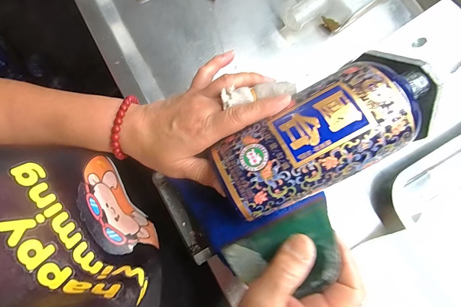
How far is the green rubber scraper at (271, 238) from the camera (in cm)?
22.2
